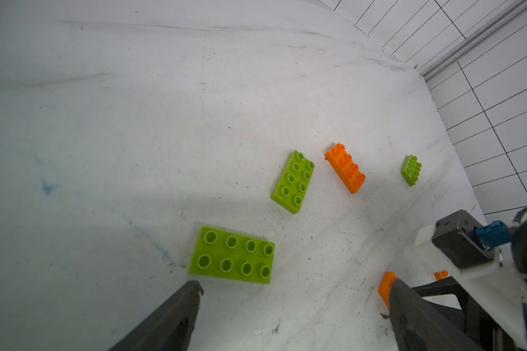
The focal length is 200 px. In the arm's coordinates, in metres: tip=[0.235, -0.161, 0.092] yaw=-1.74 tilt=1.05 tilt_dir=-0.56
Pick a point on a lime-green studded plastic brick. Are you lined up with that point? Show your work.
Lime-green studded plastic brick: at (234, 256)
Where the gripper would land if lowered vertically: (231, 284)
Offset right in the image ≈ -0.002 m
Offset up in the image ≈ 0.019 m
Image right, in the arm's axes = (cos(yaw), sin(yaw)) = (cos(-1.74), sin(-1.74)) = (-0.168, -0.986)
Image up, in the arm's axes = (-sin(yaw), cos(yaw)) = (0.986, -0.168)
Move = offset right × image right + offset up × image up = -0.002 × (-0.168, -0.986) + 0.019 × (0.986, -0.168) = (0.019, -0.001) m
Goal = tip + move = (0.235, -0.161) + (0.019, -0.001) = (0.254, -0.162) m
Distance to move = √(0.019² + (-0.001)²) = 0.019 m
Lined up (within 0.02 m)? 0.019 < 0.02, so yes
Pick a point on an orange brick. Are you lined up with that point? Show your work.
Orange brick: at (340, 158)
Where the gripper would land if lowered vertically: (231, 284)
Offset right in the image ≈ 0.128 m
Offset up in the image ≈ 0.142 m
Image right, in the arm's axes = (cos(yaw), sin(yaw)) = (cos(-1.74), sin(-1.74)) = (-0.168, -0.986)
Image up, in the arm's axes = (-sin(yaw), cos(yaw)) = (0.986, -0.168)
Move = offset right × image right + offset up × image up = 0.128 × (-0.168, -0.986) + 0.142 × (0.986, -0.168) = (0.119, -0.150) m
Goal = tip + move = (0.235, -0.161) + (0.119, -0.150) = (0.354, -0.311) m
Distance to move = √(0.119² + (-0.150)²) = 0.191 m
Lined up (within 0.02 m)? 0.191 ≥ 0.02, so no
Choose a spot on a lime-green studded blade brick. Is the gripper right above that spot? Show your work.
Lime-green studded blade brick: at (412, 167)
Where the gripper would land if lowered vertically: (231, 284)
Offset right in the image ≈ 0.318 m
Offset up in the image ≈ 0.182 m
Image right, in the arm's axes = (cos(yaw), sin(yaw)) = (cos(-1.74), sin(-1.74)) = (-0.168, -0.986)
Image up, in the arm's axes = (-sin(yaw), cos(yaw)) = (0.986, -0.168)
Move = offset right × image right + offset up × image up = 0.318 × (-0.168, -0.986) + 0.182 × (0.986, -0.168) = (0.126, -0.344) m
Goal = tip + move = (0.235, -0.161) + (0.126, -0.344) = (0.361, -0.505) m
Distance to move = √(0.126² + (-0.344)²) = 0.366 m
Lined up (within 0.02 m)? 0.366 ≥ 0.02, so no
